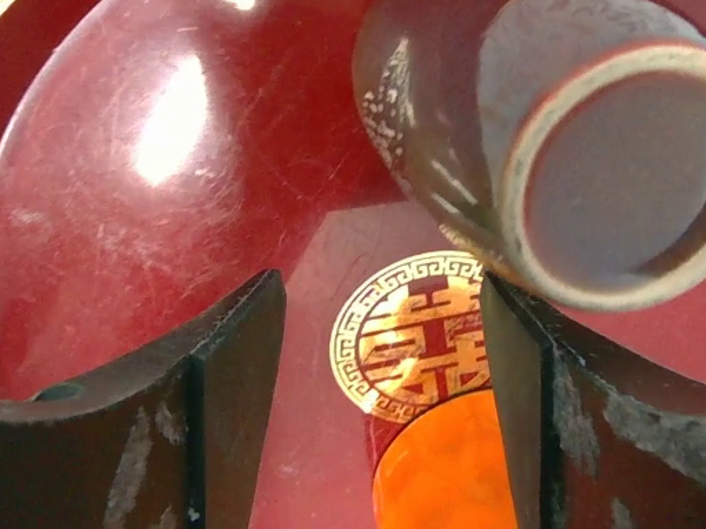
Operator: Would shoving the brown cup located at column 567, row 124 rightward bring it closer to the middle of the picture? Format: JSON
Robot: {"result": "no"}
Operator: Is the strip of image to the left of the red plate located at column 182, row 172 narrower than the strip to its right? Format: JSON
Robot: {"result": "yes"}
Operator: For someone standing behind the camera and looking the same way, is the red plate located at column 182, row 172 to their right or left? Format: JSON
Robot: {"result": "left"}
